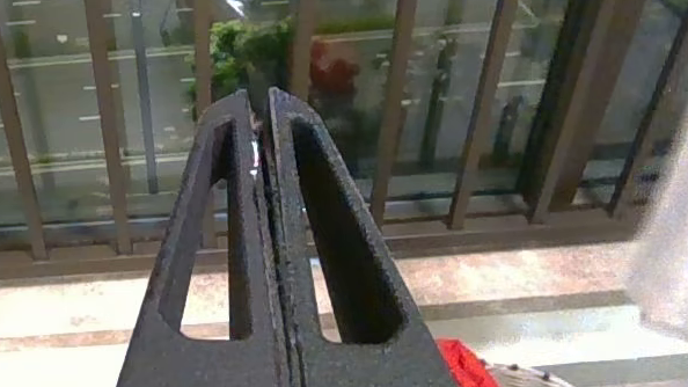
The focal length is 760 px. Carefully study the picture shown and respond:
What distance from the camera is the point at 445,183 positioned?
1.26 meters

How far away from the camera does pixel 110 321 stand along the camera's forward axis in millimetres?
1162

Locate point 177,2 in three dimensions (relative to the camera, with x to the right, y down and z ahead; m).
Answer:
(-0.217, -0.249, 0.958)

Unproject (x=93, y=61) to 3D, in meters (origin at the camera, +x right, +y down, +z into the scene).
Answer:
(-0.342, -0.179, 0.988)

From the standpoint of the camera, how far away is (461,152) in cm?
122.4

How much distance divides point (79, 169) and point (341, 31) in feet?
1.44

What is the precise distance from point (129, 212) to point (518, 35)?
2.070 ft

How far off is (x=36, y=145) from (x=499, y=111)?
691 mm

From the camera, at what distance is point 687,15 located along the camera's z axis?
1131 millimetres

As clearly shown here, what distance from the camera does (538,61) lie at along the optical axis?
114.6 cm

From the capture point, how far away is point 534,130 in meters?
1.22

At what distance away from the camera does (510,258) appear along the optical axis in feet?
4.28

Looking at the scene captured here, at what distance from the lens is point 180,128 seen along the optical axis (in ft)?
3.55

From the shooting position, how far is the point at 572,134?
3.936 feet

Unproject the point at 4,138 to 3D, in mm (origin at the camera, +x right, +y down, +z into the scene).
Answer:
(-495, -79, 1037)

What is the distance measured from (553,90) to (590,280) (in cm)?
31.9

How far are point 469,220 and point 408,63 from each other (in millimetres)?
329

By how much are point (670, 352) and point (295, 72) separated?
32.38 inches
